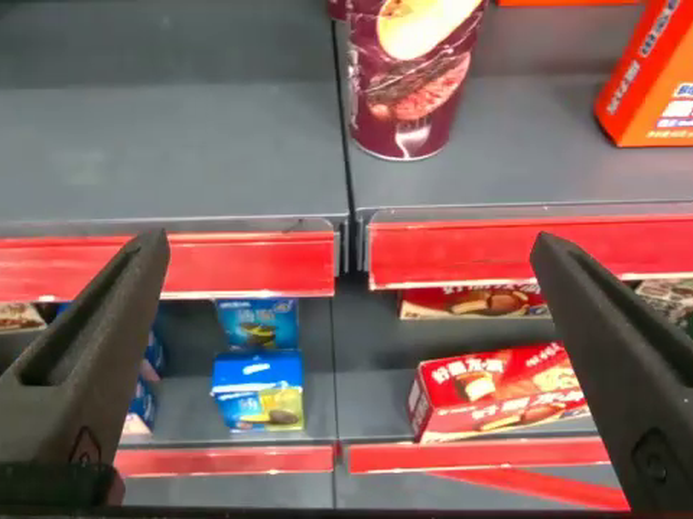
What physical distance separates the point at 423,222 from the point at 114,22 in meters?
0.35

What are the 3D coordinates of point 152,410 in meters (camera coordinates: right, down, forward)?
(-0.229, 0.177, 0.539)

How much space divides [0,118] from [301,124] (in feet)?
0.72

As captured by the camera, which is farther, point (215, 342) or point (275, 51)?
point (215, 342)

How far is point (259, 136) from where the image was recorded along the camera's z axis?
317 mm

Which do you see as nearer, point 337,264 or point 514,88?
point 337,264

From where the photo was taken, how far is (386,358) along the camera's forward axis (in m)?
0.62

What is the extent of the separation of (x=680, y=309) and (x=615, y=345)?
653 millimetres

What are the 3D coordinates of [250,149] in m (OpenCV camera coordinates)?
(-0.064, -0.073, 0.308)

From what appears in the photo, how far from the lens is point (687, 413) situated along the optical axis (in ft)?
0.25

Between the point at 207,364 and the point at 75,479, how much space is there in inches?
21.90

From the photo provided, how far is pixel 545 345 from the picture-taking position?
526 mm

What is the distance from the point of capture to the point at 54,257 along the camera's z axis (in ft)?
0.85

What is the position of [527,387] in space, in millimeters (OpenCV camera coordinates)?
(186, 133, 498)

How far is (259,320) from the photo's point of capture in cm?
55.7

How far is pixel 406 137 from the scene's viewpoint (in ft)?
0.89

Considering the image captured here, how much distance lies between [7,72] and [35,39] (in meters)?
0.05

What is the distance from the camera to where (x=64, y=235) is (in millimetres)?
275

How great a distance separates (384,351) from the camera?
625mm

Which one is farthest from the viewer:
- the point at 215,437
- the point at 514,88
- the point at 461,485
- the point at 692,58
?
the point at 461,485

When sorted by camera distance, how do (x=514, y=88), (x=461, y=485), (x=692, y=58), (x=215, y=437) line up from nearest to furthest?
(x=692, y=58) < (x=514, y=88) < (x=215, y=437) < (x=461, y=485)

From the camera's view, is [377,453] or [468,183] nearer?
[468,183]

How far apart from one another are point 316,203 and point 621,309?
0.19 metres
